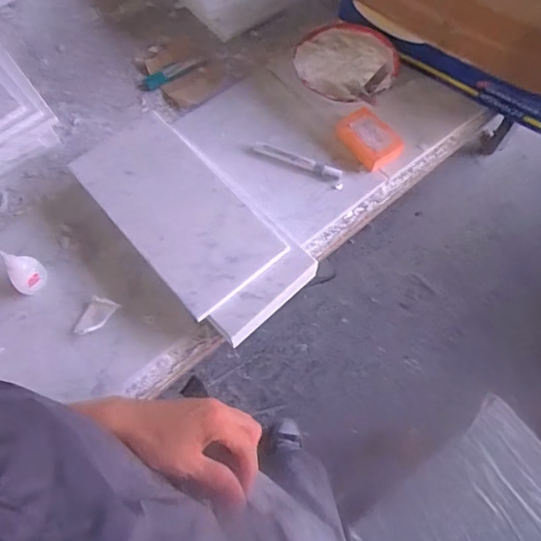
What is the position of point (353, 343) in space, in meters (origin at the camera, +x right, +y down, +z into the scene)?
(0.251, 0.219, 1.442)

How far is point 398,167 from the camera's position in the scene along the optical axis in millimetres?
763

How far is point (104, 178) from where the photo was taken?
0.670 metres

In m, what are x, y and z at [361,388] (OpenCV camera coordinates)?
(0.260, 0.339, 1.368)

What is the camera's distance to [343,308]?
150.2 centimetres

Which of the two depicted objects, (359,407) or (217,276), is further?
(359,407)

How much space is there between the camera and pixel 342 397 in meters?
1.365

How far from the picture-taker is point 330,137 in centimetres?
77.5

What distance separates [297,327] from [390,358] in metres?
0.292

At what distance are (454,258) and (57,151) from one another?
1.257 m

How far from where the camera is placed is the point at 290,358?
1.430 m

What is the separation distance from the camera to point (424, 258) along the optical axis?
5.188 ft

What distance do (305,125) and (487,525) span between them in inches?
26.25

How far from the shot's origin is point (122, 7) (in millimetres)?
940

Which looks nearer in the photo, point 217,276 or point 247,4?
point 217,276

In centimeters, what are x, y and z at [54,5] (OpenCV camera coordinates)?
(-43.3, -53.1, 95.7)

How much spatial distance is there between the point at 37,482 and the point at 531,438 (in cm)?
73.9

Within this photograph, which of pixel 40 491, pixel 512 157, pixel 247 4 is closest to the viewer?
pixel 40 491

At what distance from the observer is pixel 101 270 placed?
0.683 meters

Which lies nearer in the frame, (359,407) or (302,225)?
(302,225)

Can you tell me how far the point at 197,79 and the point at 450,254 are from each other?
1076mm

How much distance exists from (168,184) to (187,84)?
257 mm

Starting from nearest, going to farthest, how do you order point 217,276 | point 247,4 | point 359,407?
1. point 217,276
2. point 247,4
3. point 359,407
